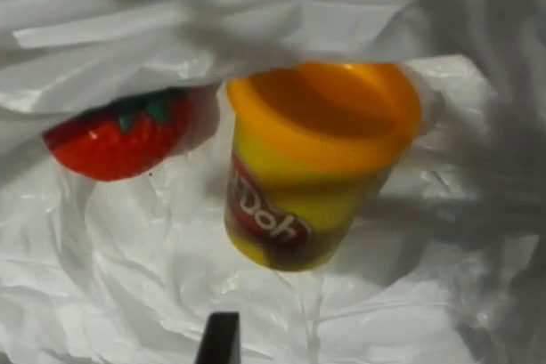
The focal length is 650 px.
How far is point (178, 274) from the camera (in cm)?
24.8
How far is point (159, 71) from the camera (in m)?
0.126
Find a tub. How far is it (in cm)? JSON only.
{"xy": [313, 180], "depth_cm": 16.3}
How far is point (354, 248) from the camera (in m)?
0.223
